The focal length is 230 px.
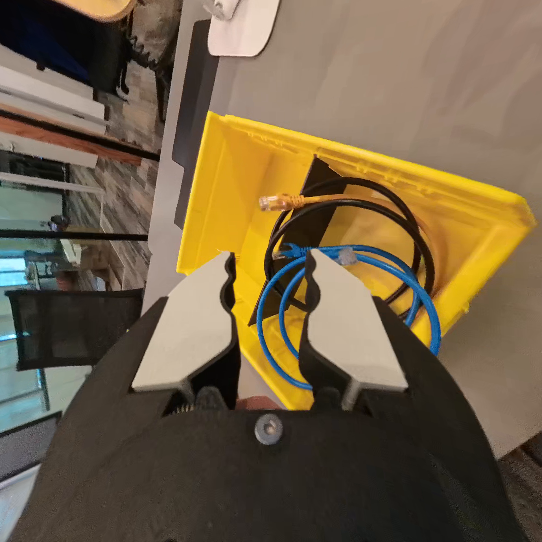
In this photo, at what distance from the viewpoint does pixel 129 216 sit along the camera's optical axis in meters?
2.789

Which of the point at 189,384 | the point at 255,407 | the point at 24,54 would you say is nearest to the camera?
the point at 189,384

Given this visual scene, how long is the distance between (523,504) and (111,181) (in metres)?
4.421

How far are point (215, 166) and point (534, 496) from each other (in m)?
1.230

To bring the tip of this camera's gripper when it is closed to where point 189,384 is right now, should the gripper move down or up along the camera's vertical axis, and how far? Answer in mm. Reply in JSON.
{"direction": "down", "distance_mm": 42}

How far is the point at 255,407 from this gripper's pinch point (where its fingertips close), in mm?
167

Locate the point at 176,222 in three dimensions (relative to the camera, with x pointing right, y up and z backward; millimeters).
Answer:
(-226, 116, -547)

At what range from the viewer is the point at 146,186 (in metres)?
2.395

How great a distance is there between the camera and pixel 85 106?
284.0 centimetres

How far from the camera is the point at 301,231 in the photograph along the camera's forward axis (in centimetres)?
24.5

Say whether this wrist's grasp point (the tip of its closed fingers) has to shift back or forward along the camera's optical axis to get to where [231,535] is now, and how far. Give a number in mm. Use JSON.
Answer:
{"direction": "back", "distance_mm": 106}

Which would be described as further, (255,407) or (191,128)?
(191,128)

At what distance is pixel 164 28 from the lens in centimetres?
190.9

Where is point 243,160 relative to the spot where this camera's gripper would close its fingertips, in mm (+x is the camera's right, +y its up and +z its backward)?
(-37, 139, -164)

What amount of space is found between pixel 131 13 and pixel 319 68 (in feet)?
6.271

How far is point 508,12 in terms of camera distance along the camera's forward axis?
16.9 centimetres

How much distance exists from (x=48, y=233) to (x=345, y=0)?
180.3 centimetres

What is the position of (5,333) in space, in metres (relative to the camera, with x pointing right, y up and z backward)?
(-5.403, -1.280, -4.632)

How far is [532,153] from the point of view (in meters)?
0.167

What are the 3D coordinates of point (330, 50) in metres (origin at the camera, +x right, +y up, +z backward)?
(0.069, 0.255, -0.263)

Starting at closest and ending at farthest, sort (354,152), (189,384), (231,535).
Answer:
(231,535) < (189,384) < (354,152)

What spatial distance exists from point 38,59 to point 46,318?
1598mm

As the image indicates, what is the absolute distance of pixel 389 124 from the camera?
0.748 feet

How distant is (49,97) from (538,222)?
4136 mm

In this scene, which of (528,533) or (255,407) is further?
(528,533)

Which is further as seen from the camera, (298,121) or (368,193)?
(298,121)

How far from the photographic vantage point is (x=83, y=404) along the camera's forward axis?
57mm
